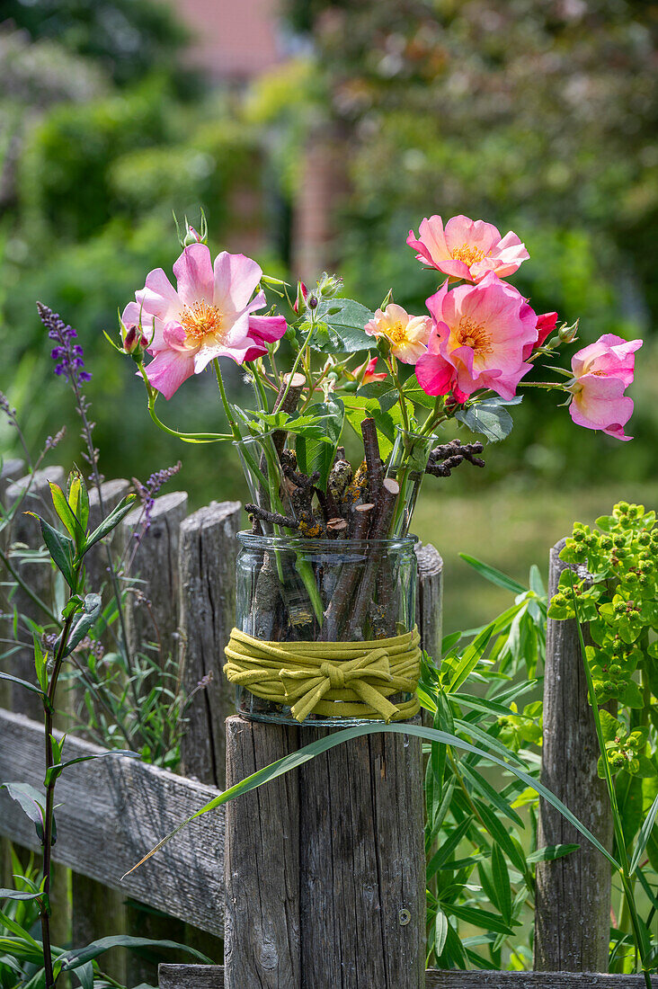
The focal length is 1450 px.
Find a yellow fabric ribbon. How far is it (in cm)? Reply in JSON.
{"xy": [329, 675], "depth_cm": 79.1}
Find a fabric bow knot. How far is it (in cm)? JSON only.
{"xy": [340, 680], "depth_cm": 79.0}
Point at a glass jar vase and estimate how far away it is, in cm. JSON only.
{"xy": [325, 631], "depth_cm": 80.4}
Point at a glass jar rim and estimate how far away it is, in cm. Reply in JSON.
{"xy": [324, 543], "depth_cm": 79.3}
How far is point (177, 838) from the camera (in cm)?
101.6
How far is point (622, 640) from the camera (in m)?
0.905
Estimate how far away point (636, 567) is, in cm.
90.1
